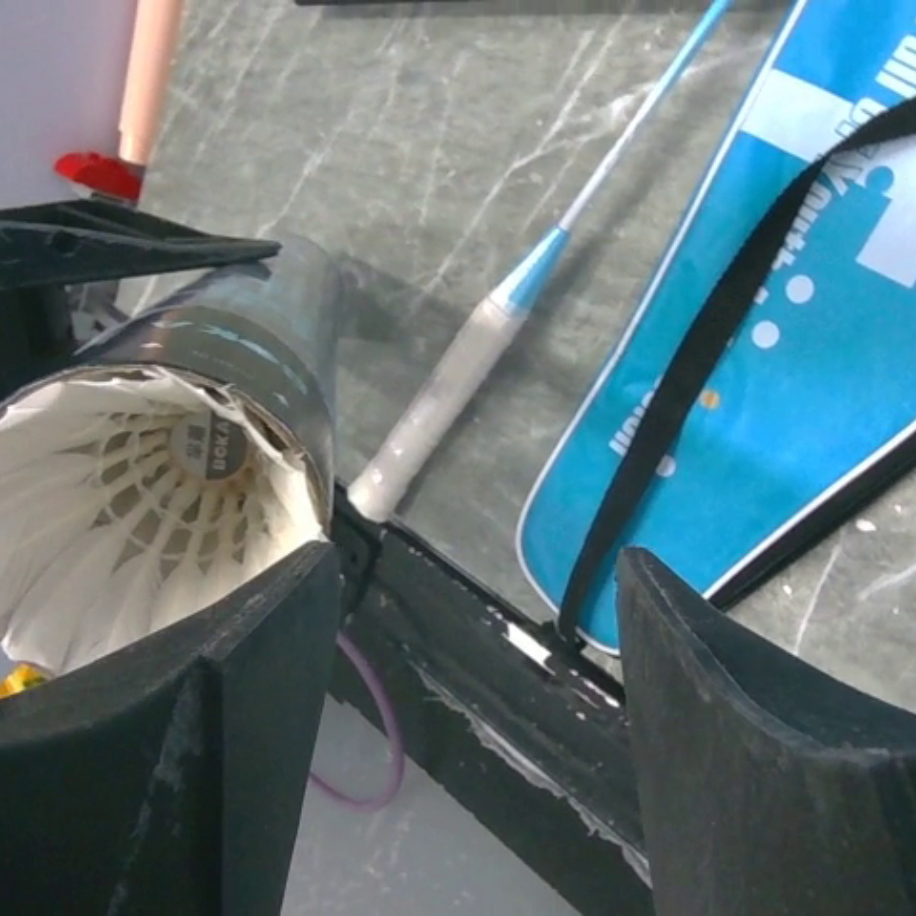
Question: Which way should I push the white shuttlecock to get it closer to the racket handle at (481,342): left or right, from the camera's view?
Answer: right

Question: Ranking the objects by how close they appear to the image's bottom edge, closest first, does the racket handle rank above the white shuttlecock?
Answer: no

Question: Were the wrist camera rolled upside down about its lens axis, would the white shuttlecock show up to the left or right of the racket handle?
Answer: right

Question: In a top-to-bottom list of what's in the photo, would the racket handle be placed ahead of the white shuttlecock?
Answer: yes

